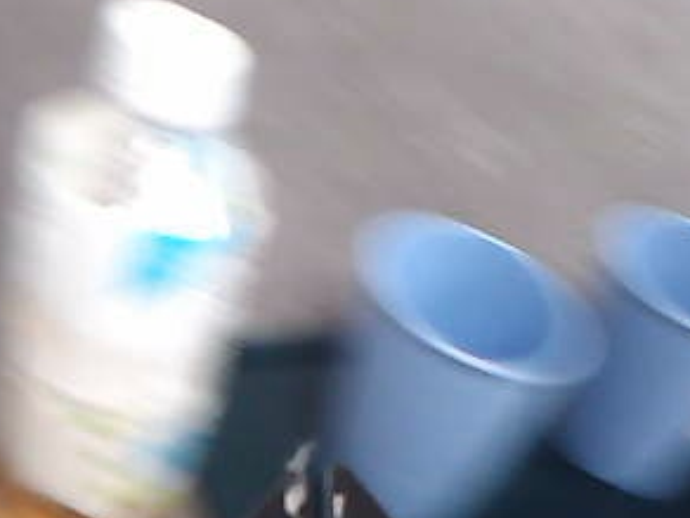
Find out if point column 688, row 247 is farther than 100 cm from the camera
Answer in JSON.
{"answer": false}

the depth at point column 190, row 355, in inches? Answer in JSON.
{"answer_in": 13}

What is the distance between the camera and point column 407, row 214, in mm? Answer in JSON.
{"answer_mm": 627}

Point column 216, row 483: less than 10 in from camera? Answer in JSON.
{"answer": false}

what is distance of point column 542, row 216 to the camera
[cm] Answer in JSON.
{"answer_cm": 67}

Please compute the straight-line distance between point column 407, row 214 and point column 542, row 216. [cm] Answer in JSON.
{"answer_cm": 10}

